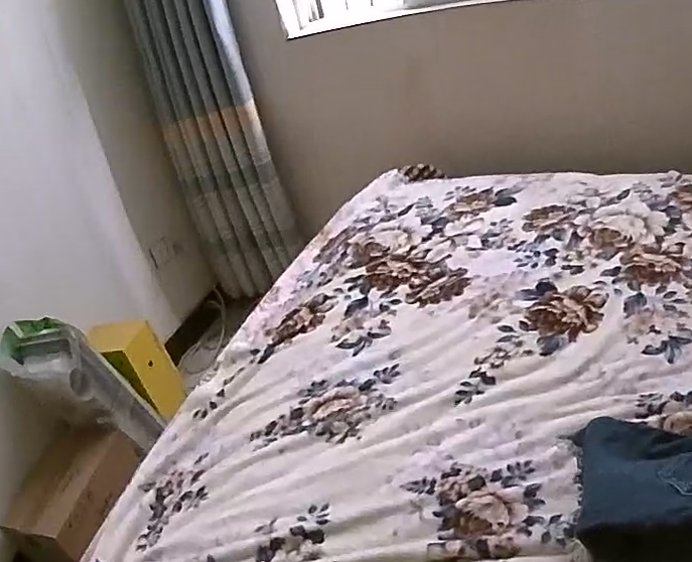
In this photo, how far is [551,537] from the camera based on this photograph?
71.1 centimetres

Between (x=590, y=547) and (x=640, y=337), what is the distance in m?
0.55

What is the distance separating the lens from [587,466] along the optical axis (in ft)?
2.05

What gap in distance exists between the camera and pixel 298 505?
35.09 inches

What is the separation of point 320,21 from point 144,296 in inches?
45.94

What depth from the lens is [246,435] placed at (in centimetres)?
108.2

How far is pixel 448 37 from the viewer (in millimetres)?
1825

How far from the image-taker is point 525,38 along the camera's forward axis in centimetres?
172.2

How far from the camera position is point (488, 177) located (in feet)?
5.66

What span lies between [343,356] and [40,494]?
3.668ft

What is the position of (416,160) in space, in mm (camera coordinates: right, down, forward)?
(225, -413, 2093)

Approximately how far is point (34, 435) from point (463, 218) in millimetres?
1451

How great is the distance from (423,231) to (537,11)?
0.77 metres

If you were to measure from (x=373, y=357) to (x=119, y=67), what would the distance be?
1.65 meters

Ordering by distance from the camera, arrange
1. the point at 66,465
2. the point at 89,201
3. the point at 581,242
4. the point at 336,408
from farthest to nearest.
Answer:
the point at 89,201 > the point at 66,465 > the point at 581,242 > the point at 336,408

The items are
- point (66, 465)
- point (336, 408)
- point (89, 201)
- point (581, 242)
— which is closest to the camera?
point (336, 408)

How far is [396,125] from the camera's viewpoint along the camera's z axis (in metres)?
2.05

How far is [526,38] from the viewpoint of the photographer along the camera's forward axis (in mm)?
1721

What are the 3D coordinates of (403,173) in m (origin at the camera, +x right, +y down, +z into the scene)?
(0.164, -0.329, 1.880)

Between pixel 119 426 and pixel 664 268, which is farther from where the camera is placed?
pixel 119 426

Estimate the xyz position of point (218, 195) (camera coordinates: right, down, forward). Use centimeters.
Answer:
(-49.7, -33.3, 232.8)

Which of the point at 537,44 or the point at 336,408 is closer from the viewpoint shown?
the point at 336,408

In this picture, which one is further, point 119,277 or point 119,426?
point 119,277
